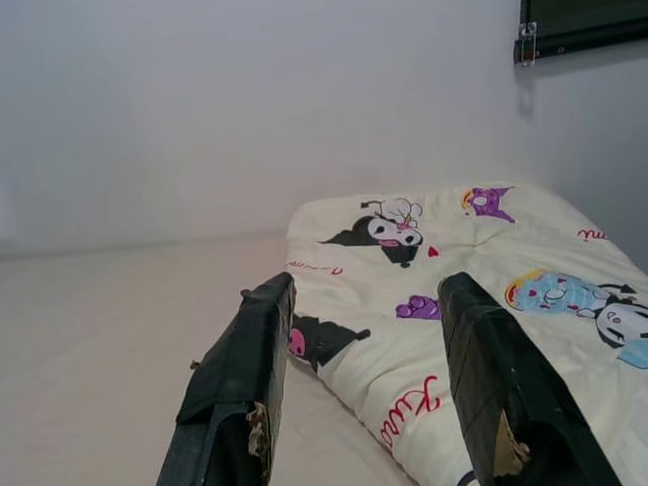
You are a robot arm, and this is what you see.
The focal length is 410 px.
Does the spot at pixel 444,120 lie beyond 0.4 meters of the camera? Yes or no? Yes
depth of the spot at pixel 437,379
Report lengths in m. 0.437
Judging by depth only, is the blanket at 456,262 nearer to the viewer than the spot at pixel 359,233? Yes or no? Yes
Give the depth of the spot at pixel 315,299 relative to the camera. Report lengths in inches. 26.7
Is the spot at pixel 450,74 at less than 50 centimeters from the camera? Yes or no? No
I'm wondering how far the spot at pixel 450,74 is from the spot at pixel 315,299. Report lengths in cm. 56.9
